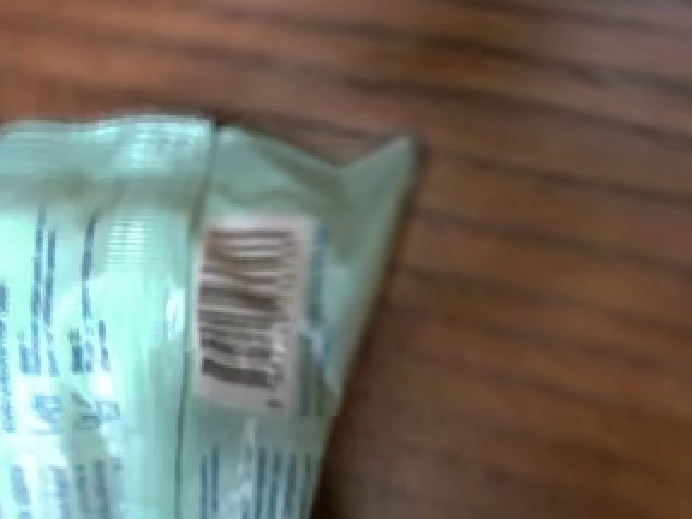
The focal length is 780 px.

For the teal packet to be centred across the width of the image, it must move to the right.
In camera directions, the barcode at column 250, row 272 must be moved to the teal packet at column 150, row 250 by 0.016 metres left, 0.003 metres up and 0.001 metres back.
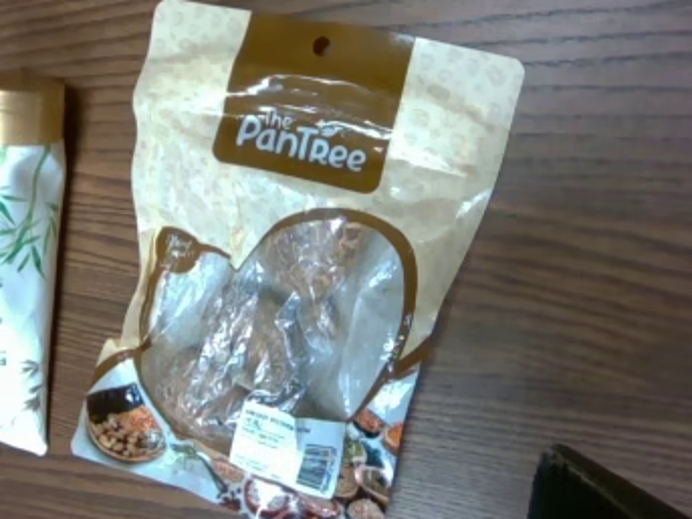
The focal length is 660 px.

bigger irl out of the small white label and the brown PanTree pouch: the brown PanTree pouch
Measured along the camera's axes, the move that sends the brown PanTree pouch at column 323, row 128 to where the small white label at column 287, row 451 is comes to 0.013 metres left, 0.139 metres down and 0.026 metres forward.
